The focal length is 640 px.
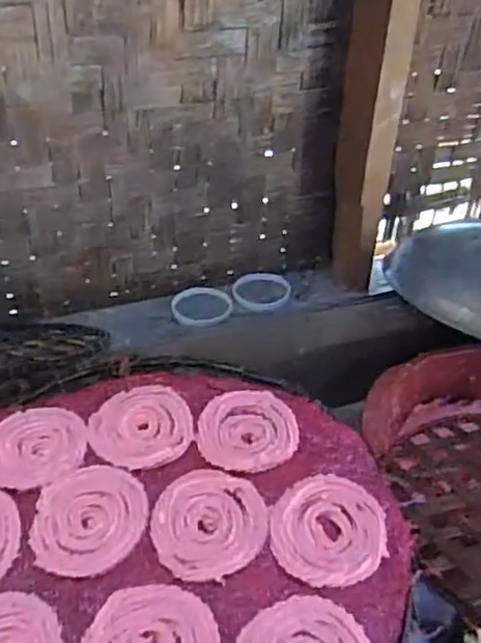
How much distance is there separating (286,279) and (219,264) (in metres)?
0.113

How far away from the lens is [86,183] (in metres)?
0.832

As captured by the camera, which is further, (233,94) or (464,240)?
(464,240)

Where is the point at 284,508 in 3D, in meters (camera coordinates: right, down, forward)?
(0.033, 0.137, 0.479)

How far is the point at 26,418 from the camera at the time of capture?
1.778ft

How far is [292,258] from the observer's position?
101.2 cm

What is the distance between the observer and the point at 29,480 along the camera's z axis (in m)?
0.496

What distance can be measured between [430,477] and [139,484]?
33.6cm

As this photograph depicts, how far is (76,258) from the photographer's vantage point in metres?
0.902

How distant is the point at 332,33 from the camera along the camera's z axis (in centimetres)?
81.5

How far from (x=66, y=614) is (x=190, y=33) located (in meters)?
0.623

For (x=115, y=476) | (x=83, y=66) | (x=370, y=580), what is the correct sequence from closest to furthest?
(x=370, y=580)
(x=115, y=476)
(x=83, y=66)

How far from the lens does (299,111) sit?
87.2 cm

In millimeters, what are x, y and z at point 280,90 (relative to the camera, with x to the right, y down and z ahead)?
(53, -307, 841)

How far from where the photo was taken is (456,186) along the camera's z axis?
1.083m

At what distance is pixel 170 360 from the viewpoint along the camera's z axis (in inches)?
23.83

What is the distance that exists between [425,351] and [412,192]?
30.7 centimetres

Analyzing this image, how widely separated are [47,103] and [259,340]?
39.5 cm

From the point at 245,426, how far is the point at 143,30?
47.6cm

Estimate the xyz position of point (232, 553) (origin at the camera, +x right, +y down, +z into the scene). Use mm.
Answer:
(-5, 160, 455)

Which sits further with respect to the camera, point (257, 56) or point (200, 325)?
point (200, 325)

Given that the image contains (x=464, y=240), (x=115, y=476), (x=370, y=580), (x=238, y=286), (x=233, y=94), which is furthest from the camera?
(x=238, y=286)

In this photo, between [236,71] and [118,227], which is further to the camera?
[118,227]
